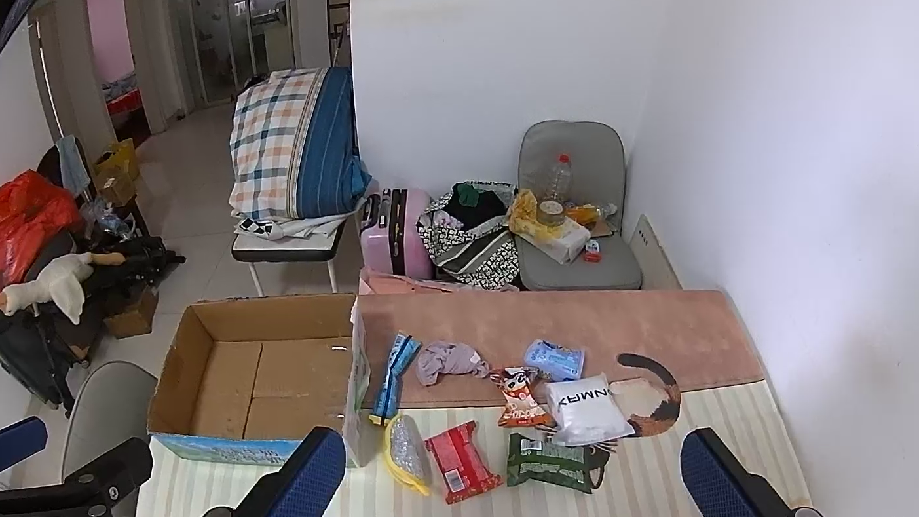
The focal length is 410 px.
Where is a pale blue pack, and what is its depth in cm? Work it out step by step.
Position in the image: (554, 356)
Endpoints: (525, 355), (582, 369)
Size in the image = sqrt((582 - 525)**2 + (369 - 355)**2) = 59 px
Actual size ~ 10.1 cm
Distance = focal length * actual size / size in the image = 410 * 10.1 / 59 = 70.2 cm
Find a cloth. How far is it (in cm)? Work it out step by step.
Position in the image: (450, 363)
Endpoints: (415, 366), (479, 355)
Size in the image = sqrt((479 - 415)**2 + (366 - 355)**2) = 65 px
Actual size ~ 10.8 cm
Distance = focal length * actual size / size in the image = 410 * 10.8 / 65 = 68.1 cm
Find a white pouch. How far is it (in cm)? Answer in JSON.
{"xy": [587, 410], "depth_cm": 62.0}
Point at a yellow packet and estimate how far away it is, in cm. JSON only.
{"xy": [403, 452], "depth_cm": 51.9}
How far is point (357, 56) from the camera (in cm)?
99.4
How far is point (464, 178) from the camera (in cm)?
139.5
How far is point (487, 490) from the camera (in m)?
0.528
